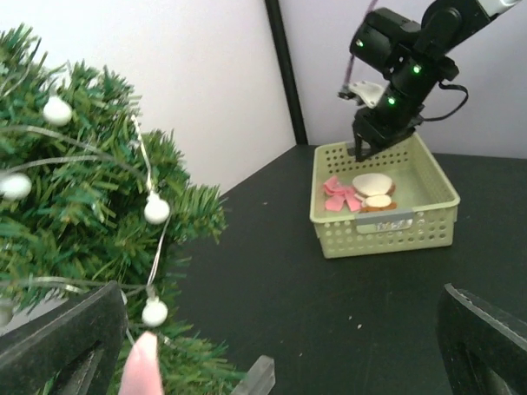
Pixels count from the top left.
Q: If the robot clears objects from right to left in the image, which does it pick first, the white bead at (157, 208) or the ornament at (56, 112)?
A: the white bead
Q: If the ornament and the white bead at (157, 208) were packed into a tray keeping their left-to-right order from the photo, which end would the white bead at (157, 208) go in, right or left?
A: right
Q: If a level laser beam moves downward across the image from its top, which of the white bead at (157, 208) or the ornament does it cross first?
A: the ornament
